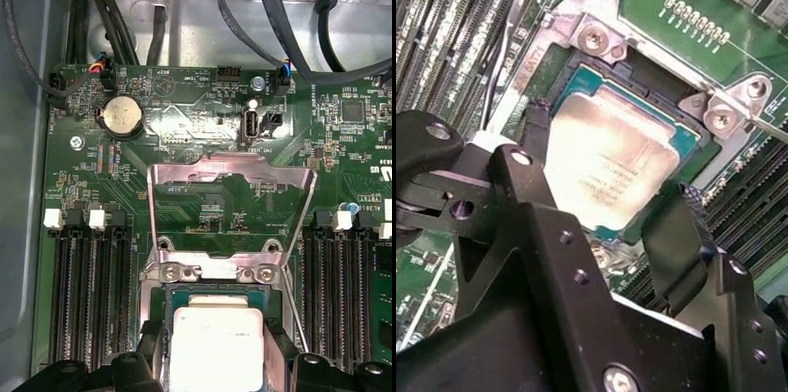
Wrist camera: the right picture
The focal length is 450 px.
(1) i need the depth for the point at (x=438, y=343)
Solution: 0.06 m.
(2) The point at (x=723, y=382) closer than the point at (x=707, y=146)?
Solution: Yes.
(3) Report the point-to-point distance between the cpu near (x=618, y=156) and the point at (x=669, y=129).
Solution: 0.02 m.
